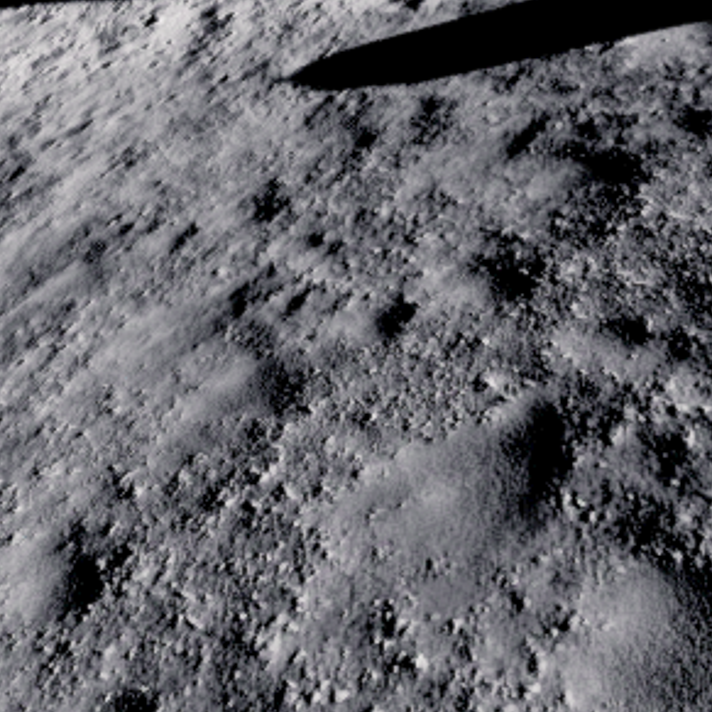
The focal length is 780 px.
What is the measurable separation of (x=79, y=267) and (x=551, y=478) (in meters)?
7.34

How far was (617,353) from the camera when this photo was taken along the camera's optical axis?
541 centimetres

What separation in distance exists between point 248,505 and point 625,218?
13.9 ft

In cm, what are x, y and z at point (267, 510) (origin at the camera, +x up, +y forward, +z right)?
(-104, 509, -58)

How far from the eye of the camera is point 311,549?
4.62 metres

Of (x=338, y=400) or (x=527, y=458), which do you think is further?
(x=338, y=400)

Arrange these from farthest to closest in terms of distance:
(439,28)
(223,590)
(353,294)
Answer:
(439,28) → (353,294) → (223,590)

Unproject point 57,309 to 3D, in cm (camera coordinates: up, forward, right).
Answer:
(43, 914, -332)

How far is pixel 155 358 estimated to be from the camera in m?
7.49

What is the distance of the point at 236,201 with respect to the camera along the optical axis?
1055 cm

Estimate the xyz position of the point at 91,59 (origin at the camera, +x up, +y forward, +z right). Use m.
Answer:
(6.14, 18.71, -5.67)

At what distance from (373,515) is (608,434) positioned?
4.96 feet

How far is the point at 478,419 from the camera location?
206 inches

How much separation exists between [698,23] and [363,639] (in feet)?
33.9

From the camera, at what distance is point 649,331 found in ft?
18.1

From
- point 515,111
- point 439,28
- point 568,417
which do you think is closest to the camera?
point 568,417

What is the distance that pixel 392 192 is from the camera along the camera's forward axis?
9.36m

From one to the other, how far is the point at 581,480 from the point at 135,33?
18.4 metres

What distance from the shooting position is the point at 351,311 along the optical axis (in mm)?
7170

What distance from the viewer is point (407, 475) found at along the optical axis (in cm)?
493

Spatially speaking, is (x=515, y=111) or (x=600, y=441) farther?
(x=515, y=111)

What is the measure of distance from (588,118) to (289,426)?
5.79 metres

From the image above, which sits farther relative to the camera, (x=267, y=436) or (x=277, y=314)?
(x=277, y=314)
